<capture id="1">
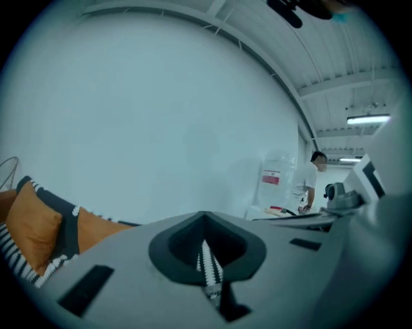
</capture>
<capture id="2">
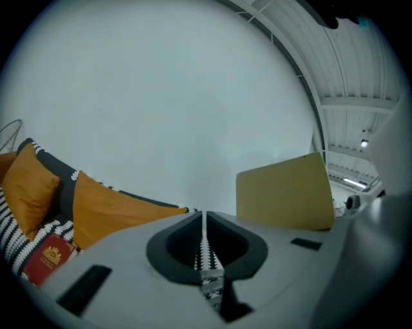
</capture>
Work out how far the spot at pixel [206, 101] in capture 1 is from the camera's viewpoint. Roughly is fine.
approximately 62 centimetres
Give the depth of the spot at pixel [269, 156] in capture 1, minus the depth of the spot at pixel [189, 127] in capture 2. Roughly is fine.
24 centimetres
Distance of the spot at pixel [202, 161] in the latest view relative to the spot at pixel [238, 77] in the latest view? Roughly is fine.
approximately 65 centimetres
